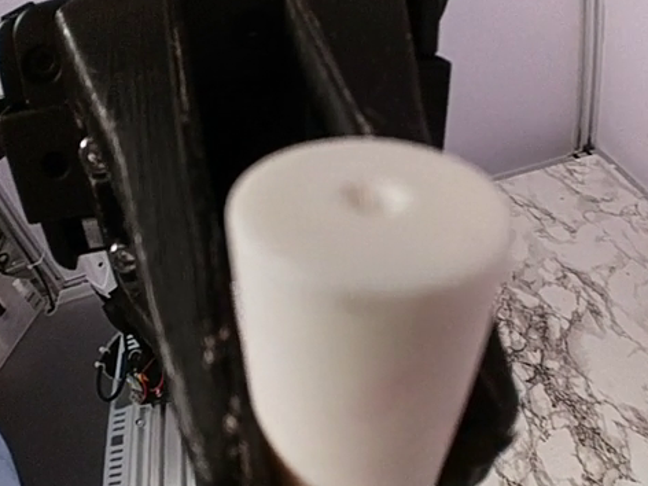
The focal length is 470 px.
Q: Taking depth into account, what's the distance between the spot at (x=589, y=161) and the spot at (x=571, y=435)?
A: 0.512 m.
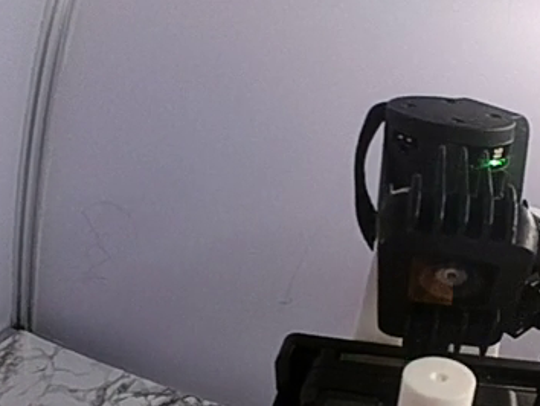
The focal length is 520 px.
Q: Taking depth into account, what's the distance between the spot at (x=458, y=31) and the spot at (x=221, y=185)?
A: 0.386 m.
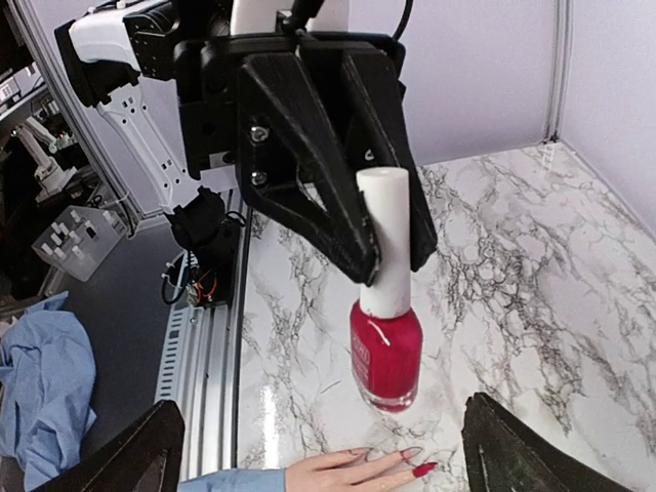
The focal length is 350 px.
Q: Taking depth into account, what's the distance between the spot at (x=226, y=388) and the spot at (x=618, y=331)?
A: 0.540 m.
